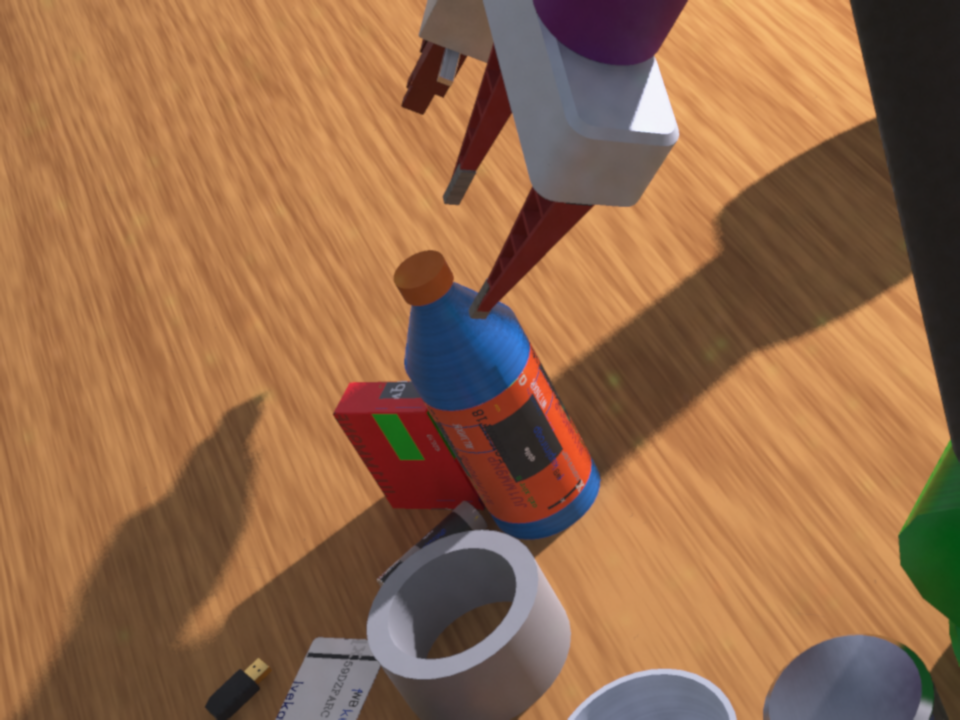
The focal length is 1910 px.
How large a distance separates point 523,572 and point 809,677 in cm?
23.8

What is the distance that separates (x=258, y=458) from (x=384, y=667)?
11.41 inches

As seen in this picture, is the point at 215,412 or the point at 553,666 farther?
the point at 215,412

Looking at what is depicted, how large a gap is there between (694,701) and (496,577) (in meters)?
0.20

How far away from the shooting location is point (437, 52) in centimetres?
117.2

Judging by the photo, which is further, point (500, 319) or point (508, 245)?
point (500, 319)

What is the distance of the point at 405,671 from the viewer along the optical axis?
3.312 ft

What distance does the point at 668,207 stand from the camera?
4.231ft

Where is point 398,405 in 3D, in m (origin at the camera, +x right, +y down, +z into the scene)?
(-0.047, 0.026, 1.109)

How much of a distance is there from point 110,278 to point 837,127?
1.942ft

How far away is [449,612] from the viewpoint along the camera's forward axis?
1087 mm

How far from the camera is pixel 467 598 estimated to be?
1086 millimetres

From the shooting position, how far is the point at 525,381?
105.1 centimetres

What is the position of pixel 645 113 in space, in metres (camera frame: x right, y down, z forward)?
(0.070, -0.104, 0.802)

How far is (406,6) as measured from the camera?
5.397 ft

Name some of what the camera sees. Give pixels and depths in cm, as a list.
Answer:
- plug (237, 690): 110.8 cm

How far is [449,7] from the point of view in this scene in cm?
111.9

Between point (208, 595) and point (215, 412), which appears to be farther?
point (215, 412)
